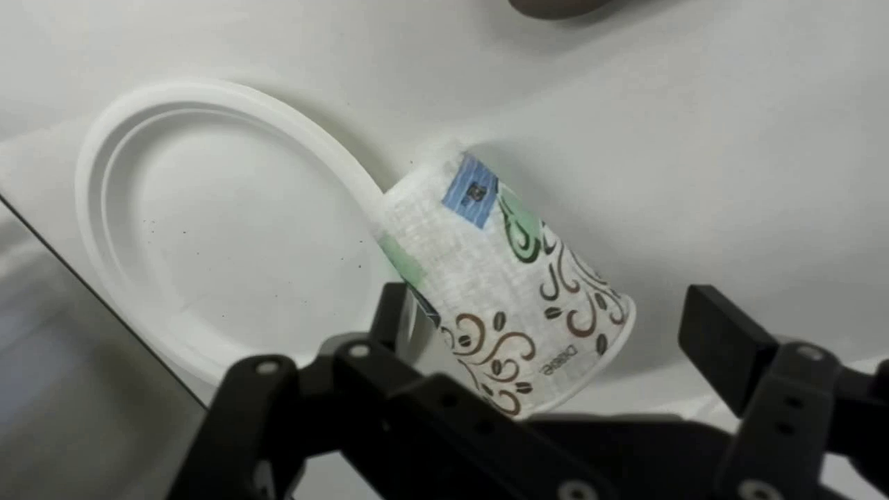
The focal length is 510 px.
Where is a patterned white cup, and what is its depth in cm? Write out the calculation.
Position in the image: (500, 278)
Endpoints: (388, 190), (590, 379)
Size in pixels = √((590 − 388)² + (379 − 190)²) = 277 px
True size ≈ 11.4 cm
Depth = focal length × true size ÷ size in pixels = 510 × 11.4 ÷ 277 = 21.0 cm
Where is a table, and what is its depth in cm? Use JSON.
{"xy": [729, 174], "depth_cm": 23.4}
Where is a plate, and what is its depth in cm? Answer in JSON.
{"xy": [236, 229], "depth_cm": 32.4}
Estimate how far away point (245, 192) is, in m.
0.309
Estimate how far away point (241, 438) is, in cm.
8.8
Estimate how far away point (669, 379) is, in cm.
29.6
